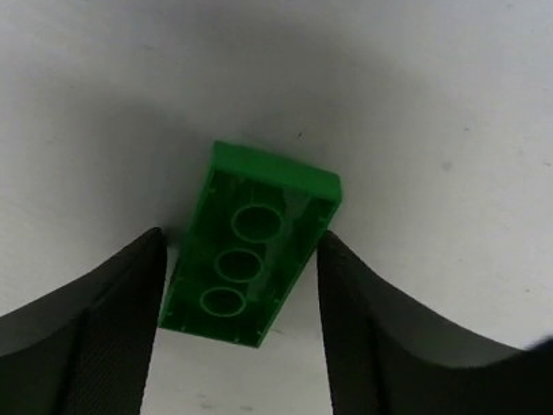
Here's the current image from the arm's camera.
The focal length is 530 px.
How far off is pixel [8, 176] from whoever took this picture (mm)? 135 mm
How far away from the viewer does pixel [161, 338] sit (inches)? 7.2 in
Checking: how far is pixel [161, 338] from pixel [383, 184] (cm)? 9.5 cm
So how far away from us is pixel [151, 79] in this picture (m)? 0.117 m
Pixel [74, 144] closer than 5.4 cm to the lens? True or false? False
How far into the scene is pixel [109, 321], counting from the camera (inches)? 3.8 in
